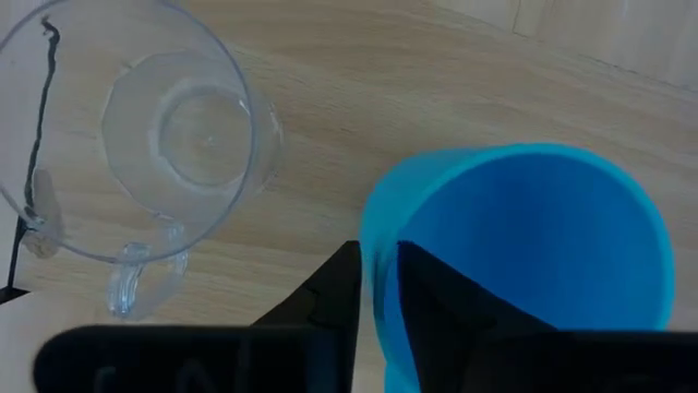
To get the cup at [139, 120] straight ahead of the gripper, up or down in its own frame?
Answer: up
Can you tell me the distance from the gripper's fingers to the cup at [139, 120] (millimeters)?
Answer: approx. 147 millimetres
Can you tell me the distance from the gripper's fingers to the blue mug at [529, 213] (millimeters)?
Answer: approx. 80 millimetres
